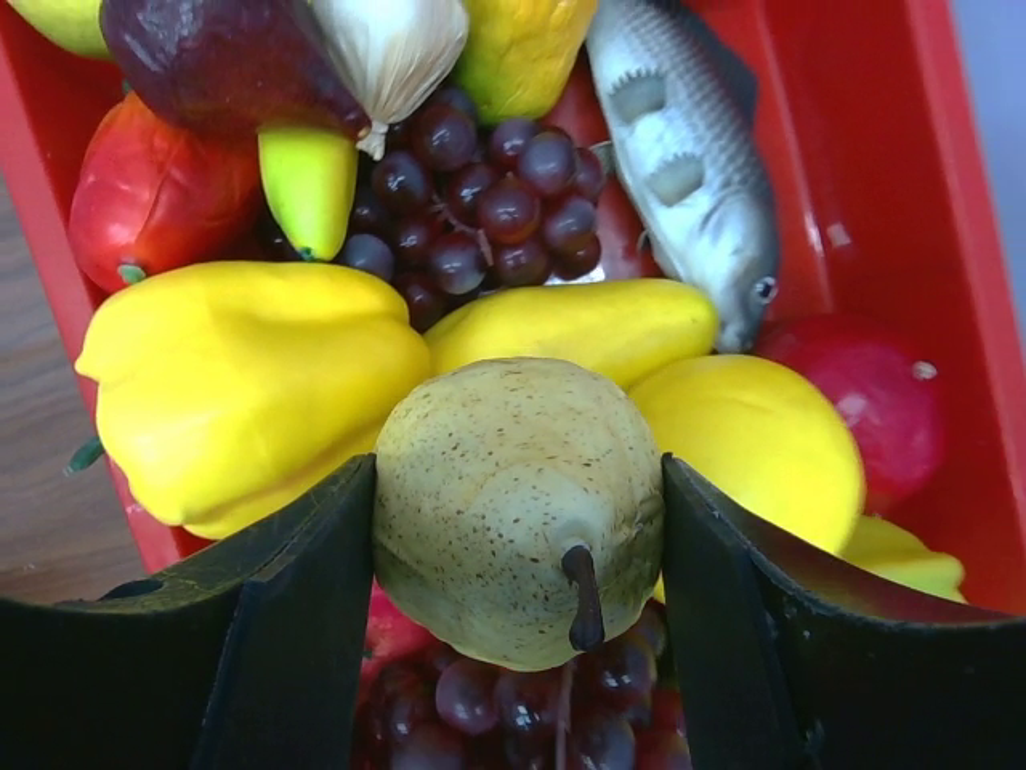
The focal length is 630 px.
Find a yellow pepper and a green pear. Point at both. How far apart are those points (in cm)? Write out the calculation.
Yellow pepper: pixel (247, 376), depth: about 15.8 cm
Green pear: pixel (518, 530), depth: about 11.3 cm
Difference in the image plane: about 7.5 cm
Depth difference = 15.8 - 11.3 = 4.5 cm
Distance = sqrt(difference in the image plane^2 + depth difference^2) = sqrt(7.5^2 + 4.5^2) = 8.7 cm
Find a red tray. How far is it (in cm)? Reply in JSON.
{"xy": [868, 135], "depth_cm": 22.5}
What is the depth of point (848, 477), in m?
0.17
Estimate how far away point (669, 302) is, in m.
0.22
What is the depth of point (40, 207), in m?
0.19
